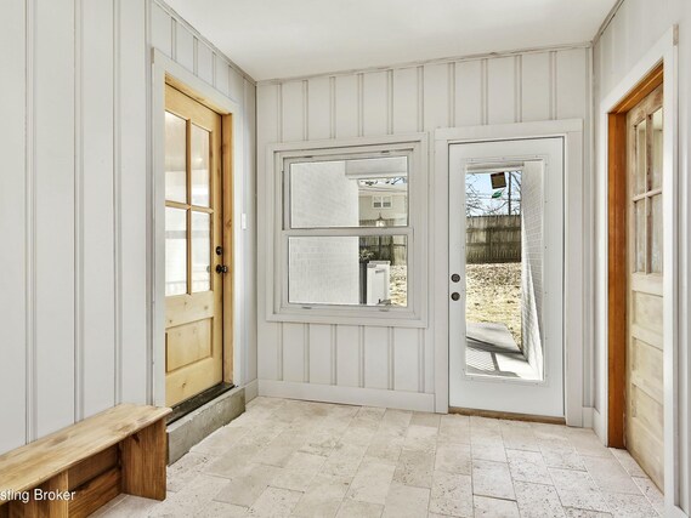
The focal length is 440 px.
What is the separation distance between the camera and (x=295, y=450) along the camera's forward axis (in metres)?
2.56

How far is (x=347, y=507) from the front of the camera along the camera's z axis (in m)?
1.99

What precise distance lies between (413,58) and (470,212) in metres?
1.18

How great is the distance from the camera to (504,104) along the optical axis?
3.12m

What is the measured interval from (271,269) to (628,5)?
9.10 ft

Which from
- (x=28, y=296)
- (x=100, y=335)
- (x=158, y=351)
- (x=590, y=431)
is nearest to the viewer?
(x=28, y=296)

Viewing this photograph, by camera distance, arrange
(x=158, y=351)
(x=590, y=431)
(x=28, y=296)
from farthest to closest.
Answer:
1. (x=590, y=431)
2. (x=158, y=351)
3. (x=28, y=296)

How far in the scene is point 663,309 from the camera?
200cm

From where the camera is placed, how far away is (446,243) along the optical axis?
10.5 feet

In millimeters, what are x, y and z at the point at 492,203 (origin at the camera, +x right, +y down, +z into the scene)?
(1023, -390, 3134)

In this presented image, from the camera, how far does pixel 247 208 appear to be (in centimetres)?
343

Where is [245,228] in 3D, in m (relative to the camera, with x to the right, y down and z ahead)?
(-0.77, -0.23, 3.40)

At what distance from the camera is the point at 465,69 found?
3181mm

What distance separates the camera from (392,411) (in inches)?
128

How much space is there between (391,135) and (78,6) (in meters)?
2.06

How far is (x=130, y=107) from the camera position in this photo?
7.30ft

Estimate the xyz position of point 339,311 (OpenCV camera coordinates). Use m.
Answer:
(-0.05, 0.40, 3.43)

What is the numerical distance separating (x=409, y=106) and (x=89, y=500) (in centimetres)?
303

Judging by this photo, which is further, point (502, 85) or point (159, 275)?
point (502, 85)

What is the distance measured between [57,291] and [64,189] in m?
0.44

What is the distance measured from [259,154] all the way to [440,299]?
182 cm

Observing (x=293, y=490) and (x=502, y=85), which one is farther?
(x=502, y=85)

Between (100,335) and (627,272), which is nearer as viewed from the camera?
(100,335)
